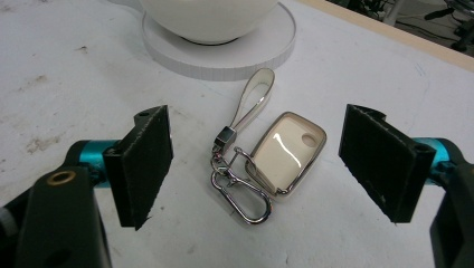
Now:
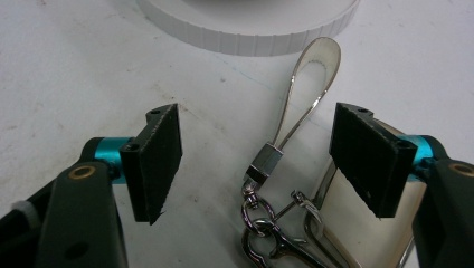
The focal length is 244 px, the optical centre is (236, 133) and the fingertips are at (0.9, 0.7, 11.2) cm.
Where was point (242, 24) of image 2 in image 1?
[214, 61]
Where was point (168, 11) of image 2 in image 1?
[168, 55]
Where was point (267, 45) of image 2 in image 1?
[231, 74]
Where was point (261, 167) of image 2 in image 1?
[222, 137]
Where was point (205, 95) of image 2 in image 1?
[191, 105]
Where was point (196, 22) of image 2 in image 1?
[185, 61]
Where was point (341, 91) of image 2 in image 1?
[278, 100]
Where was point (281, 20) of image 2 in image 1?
[239, 58]
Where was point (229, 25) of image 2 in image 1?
[206, 62]
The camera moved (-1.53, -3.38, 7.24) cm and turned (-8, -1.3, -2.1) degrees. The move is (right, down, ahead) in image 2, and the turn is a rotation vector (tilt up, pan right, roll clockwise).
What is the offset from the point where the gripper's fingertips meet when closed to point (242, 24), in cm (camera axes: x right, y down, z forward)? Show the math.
Match in image 1: (214, 61)
Lens distortion: small
With the camera's turn undone = (214, 61) rotated by (8, 1.3, 2.1) degrees = (222, 22)
Shift in x = 222 - 242 = -20 px
Pixels from centre = 222 - 236 = -14 px
Depth = (focal length * move right - pixels from centre * move ahead) / shift = (244 * (-1.53) - (-14) * 7.24) / (-20) = (-373.32 - (-101.36)) / (-20) = -271.96 / (-20) = 13.6 cm
Right of the camera = (x - centre x) * depth / focal length = (242 - 236) * 13.6 / 244 = 0.3 cm
Down from the camera = (y - centre y) * depth / focal length = (24 - 133) * 13.6 / 244 = -6.1 cm
From the fingertips = (right, down, depth) - fingertips = (0.3, -6.1, 13.6) - (0.9, 0.7, 11.2) = (-0.6, -6.8, 2.4) cm
Between the fingers? no
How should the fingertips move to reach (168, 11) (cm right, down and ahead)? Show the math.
Match in image 1: (168, 55)
Lens distortion: small
With the camera's turn undone = (168, 55) rotated by (8, 1.3, 2.1) degrees = (174, 14)
Shift in x = 174 - 168 = 6 px, too small to triangulate
Estimated depth ~ 14.2 cm
Right of the camera = (x - centre x) * depth / focal length = (168 - 236) * 14.2 / 244 = -4.0 cm
Down from the camera = (y - centre y) * depth / focal length = (11 - 133) * 14.2 / 244 = -7.1 cm
From the fingertips = (right, down, depth) - fingertips = (-4.0, -7.1, 14.2) - (0.9, 0.7, 11.2) = (-4.9, -7.8, 3.0) cm
Between the fingers? no
